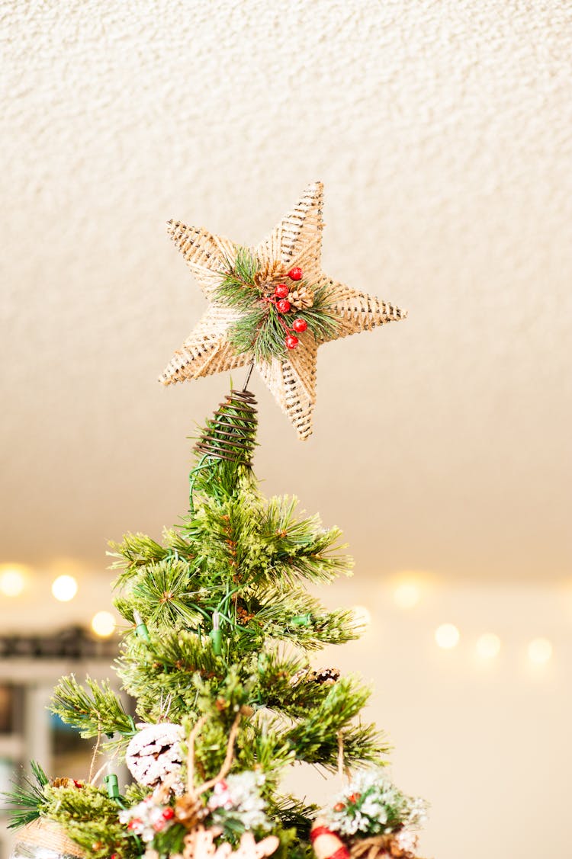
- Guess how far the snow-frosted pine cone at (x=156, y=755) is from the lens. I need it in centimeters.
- 104.9 cm.
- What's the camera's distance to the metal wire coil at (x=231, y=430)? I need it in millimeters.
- 1183 mm.
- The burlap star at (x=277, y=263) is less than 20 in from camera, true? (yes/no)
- No.
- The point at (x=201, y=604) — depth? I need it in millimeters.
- 1137 mm.
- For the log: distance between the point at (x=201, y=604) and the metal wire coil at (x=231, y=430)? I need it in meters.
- 0.167 m.
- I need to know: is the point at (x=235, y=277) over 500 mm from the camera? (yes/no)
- Yes.
